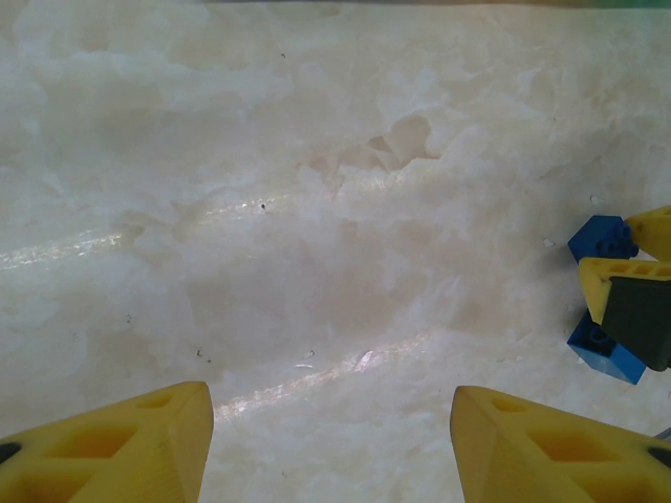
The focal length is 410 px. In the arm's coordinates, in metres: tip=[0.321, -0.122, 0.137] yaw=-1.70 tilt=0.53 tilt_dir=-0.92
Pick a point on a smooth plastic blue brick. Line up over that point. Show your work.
Smooth plastic blue brick: pixel (602, 353)
Going straight down, the gripper lands at: (236, 302)
Error right in the picture ≈ 0.239 m
Error up in the picture ≈ -0.050 m
Picture right, in the arm's axes = (cos(yaw), sin(yaw)) = (cos(-1.70), sin(-1.70)) = (-0.129, -0.992)
Picture up, in the arm's axes = (-sin(yaw), cos(yaw)) = (0.992, -0.129)
Move = error right × picture right + error up × picture up = 0.239 × (-0.129, -0.992) + (-0.050) × (0.992, -0.129) = (-0.080, -0.231) m
Target = tip + move = (0.321, -0.122) + (-0.080, -0.231) = (0.241, -0.353) m
Length of the move = √((-0.080)² + (-0.231)²) = 0.244 m
Already lined up (within 0.02 m)? 0.244 ≥ 0.02, so no
